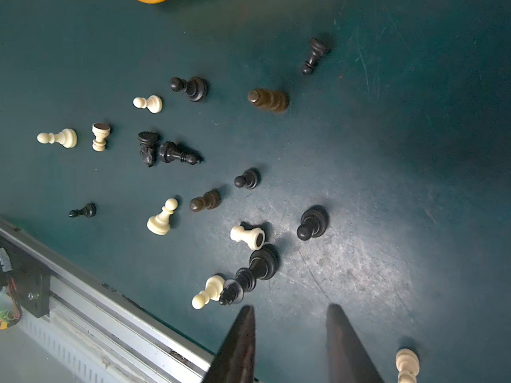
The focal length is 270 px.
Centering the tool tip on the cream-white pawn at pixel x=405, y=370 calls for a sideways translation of 8.5 centimeters right.
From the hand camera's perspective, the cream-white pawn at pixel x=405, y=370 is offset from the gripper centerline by 11.0 centimeters down.
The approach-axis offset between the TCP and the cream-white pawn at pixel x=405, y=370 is 4.6 centimeters.
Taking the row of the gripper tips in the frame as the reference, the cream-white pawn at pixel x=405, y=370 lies below it.
